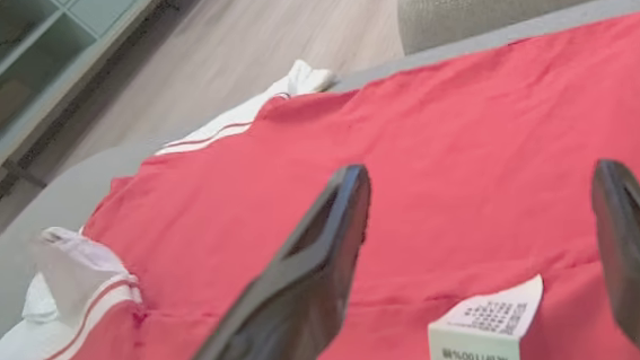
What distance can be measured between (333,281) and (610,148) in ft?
0.444

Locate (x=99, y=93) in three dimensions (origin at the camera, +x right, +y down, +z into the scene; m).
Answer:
(-0.824, -0.344, 2.412)

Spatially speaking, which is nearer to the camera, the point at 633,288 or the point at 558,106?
the point at 633,288

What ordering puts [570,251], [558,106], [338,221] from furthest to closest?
[558,106] > [570,251] > [338,221]

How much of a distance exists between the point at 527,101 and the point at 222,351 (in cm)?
19.4

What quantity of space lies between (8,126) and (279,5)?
99.0 centimetres

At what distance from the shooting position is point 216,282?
0.954 ft

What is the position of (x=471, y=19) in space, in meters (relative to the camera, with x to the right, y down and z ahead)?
(0.122, -0.133, 0.442)

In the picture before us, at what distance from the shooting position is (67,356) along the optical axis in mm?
320

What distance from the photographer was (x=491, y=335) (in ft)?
0.460

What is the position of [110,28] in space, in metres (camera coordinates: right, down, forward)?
(-0.734, -0.550, 2.217)

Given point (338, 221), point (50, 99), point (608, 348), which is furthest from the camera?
point (50, 99)

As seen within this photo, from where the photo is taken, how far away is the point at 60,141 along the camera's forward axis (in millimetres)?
2307

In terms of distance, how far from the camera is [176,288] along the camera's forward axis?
12.31 inches

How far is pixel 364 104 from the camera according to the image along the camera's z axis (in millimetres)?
321

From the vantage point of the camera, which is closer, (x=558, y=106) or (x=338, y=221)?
(x=338, y=221)

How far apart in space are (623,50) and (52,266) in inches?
11.92

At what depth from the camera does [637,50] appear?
19.3 cm

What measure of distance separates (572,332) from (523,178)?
0.231 feet

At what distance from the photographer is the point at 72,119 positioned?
94.08 inches

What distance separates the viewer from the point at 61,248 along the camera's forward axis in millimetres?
330

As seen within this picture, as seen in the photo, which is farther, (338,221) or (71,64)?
(71,64)

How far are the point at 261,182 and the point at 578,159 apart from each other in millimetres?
193
